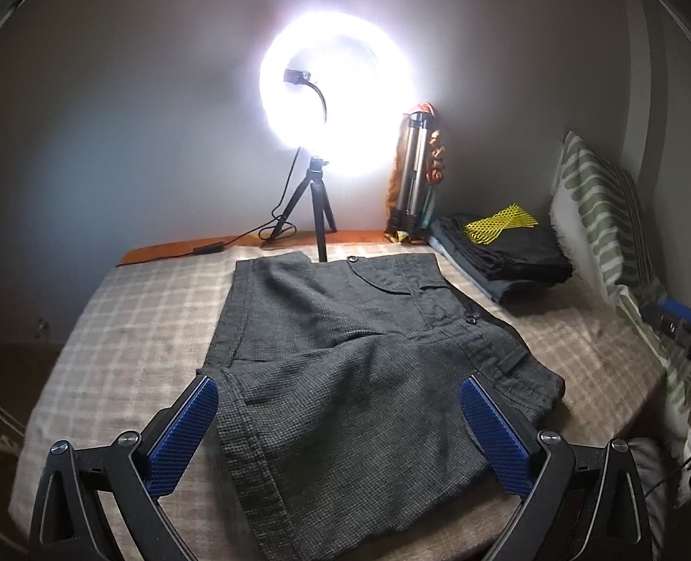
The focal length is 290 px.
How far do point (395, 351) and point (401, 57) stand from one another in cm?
58.1

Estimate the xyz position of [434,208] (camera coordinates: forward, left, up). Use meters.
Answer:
(0.618, -0.202, 0.164)

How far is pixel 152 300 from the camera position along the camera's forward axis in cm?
39.6

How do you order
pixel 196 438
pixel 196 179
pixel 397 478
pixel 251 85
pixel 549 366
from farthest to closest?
pixel 196 179, pixel 251 85, pixel 549 366, pixel 397 478, pixel 196 438

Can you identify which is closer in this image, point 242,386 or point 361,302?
point 242,386

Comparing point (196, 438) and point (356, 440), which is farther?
point (356, 440)

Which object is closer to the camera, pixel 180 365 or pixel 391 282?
pixel 180 365

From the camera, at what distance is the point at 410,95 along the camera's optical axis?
52.5 centimetres

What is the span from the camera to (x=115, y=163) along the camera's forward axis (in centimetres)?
44.2

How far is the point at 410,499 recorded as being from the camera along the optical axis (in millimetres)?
190

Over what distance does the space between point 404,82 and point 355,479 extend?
26.83 inches

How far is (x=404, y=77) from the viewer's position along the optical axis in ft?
1.64

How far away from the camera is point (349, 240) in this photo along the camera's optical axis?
0.64 meters

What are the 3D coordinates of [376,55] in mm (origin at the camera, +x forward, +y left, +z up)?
(459, -66, 465)

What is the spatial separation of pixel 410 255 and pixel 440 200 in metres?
0.26

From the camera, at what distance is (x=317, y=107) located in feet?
1.48

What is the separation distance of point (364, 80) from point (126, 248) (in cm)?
66.1

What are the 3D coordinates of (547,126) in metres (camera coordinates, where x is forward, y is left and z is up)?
(0.624, -0.613, 0.476)

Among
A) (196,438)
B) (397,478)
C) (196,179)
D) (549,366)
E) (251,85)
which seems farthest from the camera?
(196,179)

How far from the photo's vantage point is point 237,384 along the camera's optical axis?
0.24 metres

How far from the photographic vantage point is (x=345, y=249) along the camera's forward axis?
57.8 centimetres

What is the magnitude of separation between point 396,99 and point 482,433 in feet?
2.07

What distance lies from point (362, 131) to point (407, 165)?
12.3 cm
